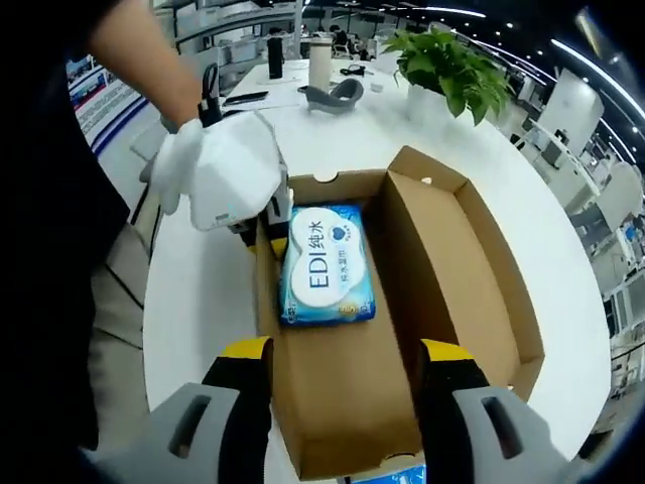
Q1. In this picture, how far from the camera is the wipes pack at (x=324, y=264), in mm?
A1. 206 millimetres

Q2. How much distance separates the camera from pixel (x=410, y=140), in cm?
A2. 46.5 centimetres

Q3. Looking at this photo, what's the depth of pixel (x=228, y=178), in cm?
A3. 10.8 centimetres

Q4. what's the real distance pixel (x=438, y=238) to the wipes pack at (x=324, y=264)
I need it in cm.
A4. 12.6 centimetres

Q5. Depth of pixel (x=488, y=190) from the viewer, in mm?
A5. 403 millimetres

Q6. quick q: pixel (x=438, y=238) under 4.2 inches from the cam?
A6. no

